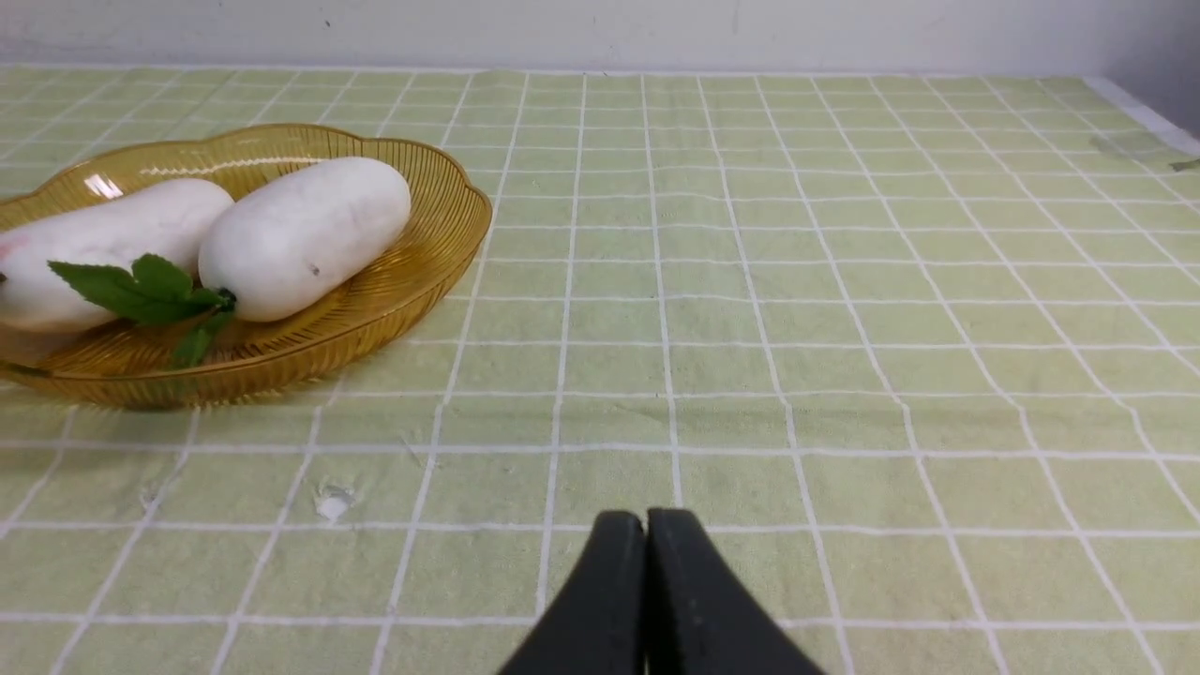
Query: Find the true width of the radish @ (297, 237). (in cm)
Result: 6 centimetres
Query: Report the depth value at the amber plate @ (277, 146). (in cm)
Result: 50 centimetres
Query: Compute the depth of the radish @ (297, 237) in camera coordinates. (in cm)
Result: 39 centimetres
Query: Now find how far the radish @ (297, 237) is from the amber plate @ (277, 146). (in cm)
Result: 14 centimetres
